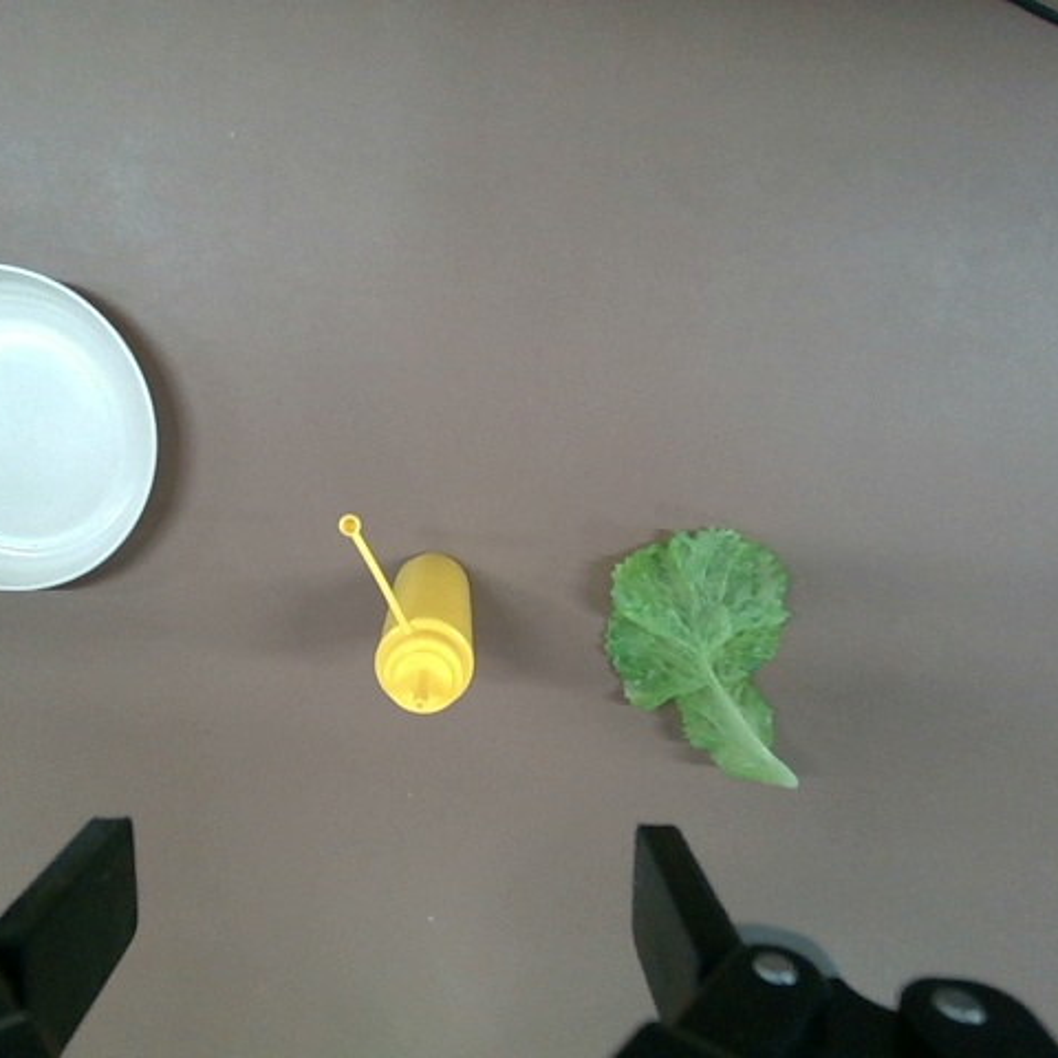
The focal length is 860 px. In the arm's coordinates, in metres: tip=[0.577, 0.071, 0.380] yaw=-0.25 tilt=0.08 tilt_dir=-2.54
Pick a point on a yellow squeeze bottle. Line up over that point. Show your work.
Yellow squeeze bottle: at (426, 640)
Going straight down, the gripper lands at: (458, 519)
Error right in the picture ≈ -0.011 m
Error up in the picture ≈ -0.034 m
Picture right, in the arm's axes = (cos(yaw), sin(yaw)) = (cos(-0.25), sin(-0.25)) = (0.969, -0.247)
Picture up, in the arm's axes = (-sin(yaw), cos(yaw)) = (0.247, 0.969)
Move = error right × picture right + error up × picture up = -0.011 × (0.969, -0.247) + (-0.034) × (0.247, 0.969) = (-0.019, -0.030) m
Goal = tip + move = (0.577, 0.071) + (-0.019, -0.030) = (0.558, 0.041) m
Length of the move = √((-0.019)² + (-0.030)²) = 0.036 m
Lined up before moving (within 0.02 m)? 0.036 ≥ 0.02, so no
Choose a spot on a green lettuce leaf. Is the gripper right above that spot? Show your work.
Green lettuce leaf: at (699, 616)
Going straight down, the gripper lands at: (458, 519)
Error right in the picture ≈ 0.148 m
Error up in the picture ≈ -0.058 m
Picture right, in the arm's axes = (cos(yaw), sin(yaw)) = (cos(-0.25), sin(-0.25)) = (0.969, -0.247)
Picture up, in the arm's axes = (-sin(yaw), cos(yaw)) = (0.247, 0.969)
Move = error right × picture right + error up × picture up = 0.148 × (0.969, -0.247) + (-0.058) × (0.247, 0.969) = (0.129, -0.093) m
Goal = tip + move = (0.577, 0.071) + (0.129, -0.093) = (0.706, -0.022) m
Length of the move = √(0.129² + (-0.093)²) = 0.159 m
Lined up (within 0.02 m)? 0.159 ≥ 0.02, so no
